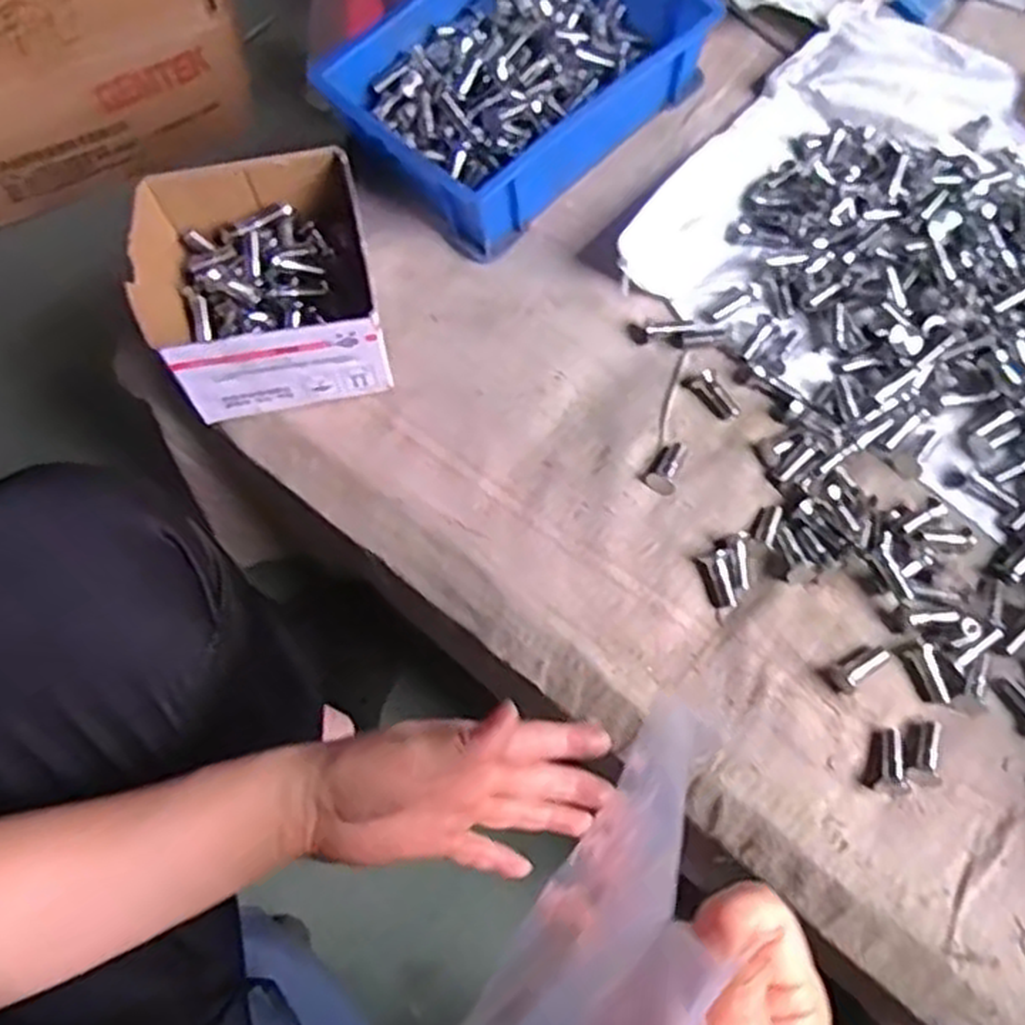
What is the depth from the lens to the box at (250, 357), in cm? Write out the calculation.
Edges: (226, 162), (273, 412)
Actual size parallel to the image plane ~ 17.0 cm
Size in the image = sqrt((273 - 226)**2 + (412 - 162)**2) = 254 px
Focal length ~ 870 px
Depth = focal length * actual size / size in the image = 870 * 17.0 / 254 = 58.2 cm
